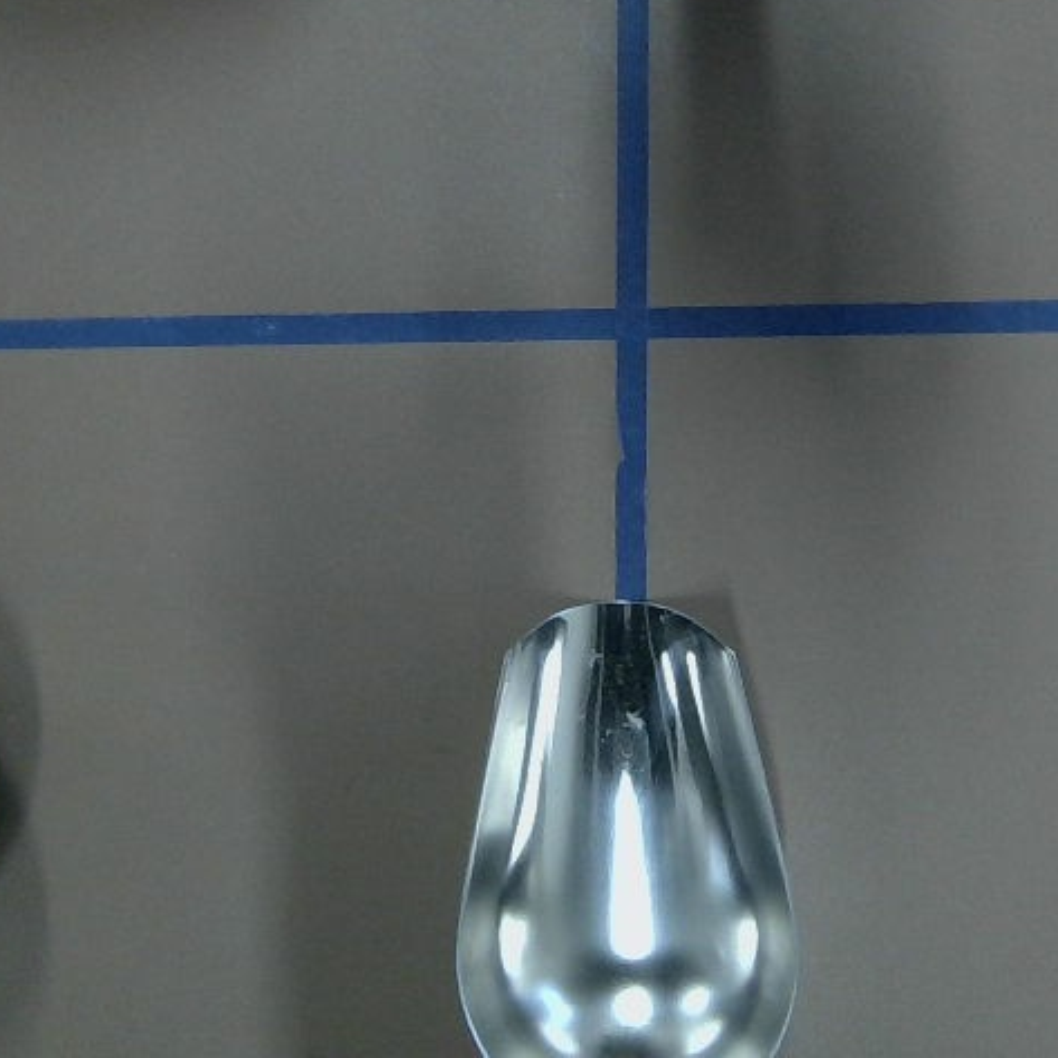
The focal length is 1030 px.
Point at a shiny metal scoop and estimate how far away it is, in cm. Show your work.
Location: (627, 918)
Endpoints: (477, 829), (777, 829)
Size in the image = 777 − 477 = 300 px
Physical size ≈ 9.3 cm
Depth = focal length × physical size ÷ size in the image = 1030 × 9.3 ÷ 300 = 31.9 cm
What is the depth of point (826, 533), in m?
0.329
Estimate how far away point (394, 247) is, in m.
0.338
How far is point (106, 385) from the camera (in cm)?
34.7
